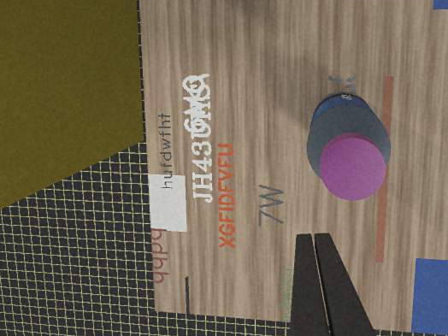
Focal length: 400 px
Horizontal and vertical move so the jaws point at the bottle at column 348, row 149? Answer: Right: 2 centimetres / up: 2 centimetres.
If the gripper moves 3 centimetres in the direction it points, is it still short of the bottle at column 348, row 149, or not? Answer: Yes.
